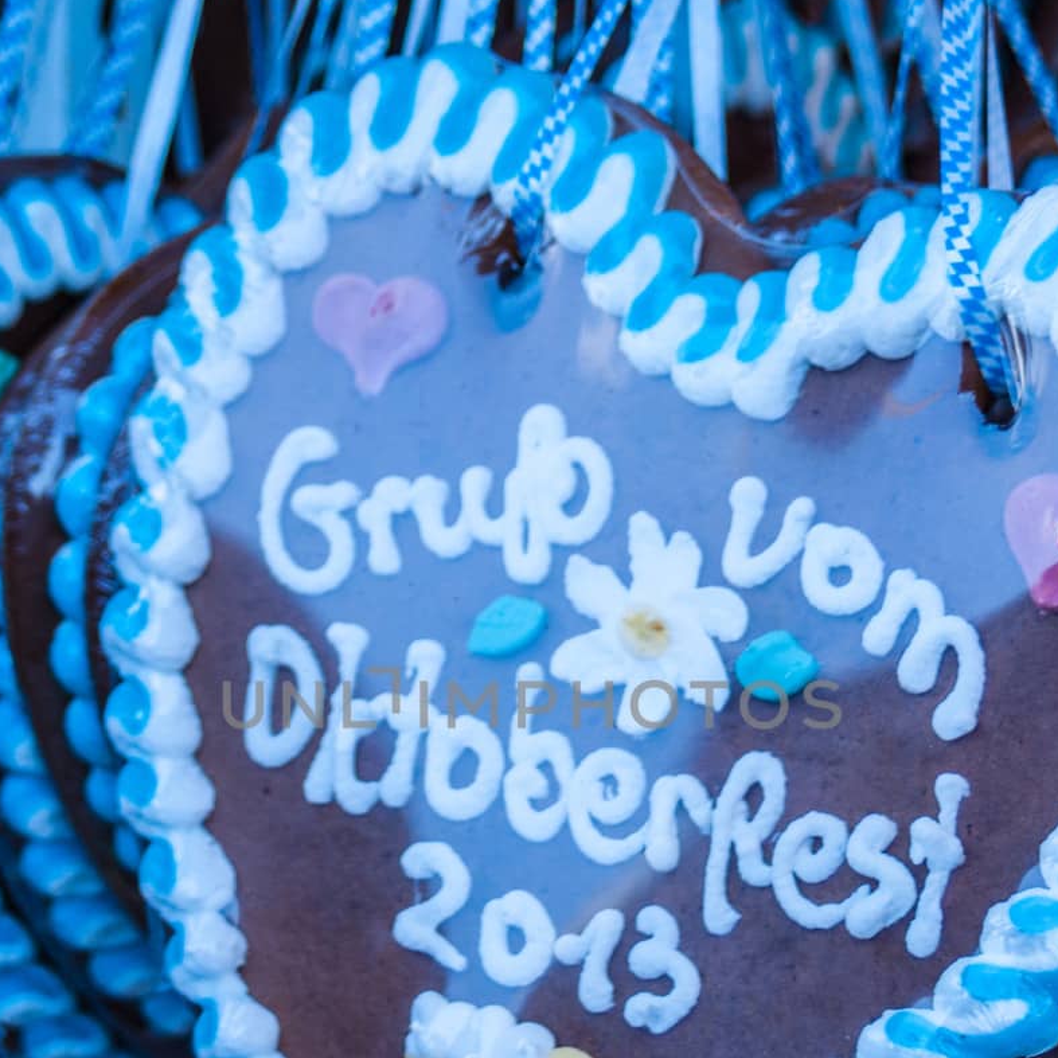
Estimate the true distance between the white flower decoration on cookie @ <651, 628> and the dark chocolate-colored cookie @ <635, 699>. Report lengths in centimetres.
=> Around 1.0 centimeters
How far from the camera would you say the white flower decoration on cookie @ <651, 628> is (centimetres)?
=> Around 44.6 centimeters
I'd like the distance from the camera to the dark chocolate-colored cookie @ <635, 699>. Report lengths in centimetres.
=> Around 44.7 centimeters
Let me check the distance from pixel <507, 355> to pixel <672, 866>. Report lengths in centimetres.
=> Around 7.9 centimeters
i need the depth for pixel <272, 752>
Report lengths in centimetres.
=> Around 48.2 centimeters
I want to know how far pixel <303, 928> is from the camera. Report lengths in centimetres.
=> Around 47.9 centimeters
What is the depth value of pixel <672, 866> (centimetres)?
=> Around 44.2 centimeters
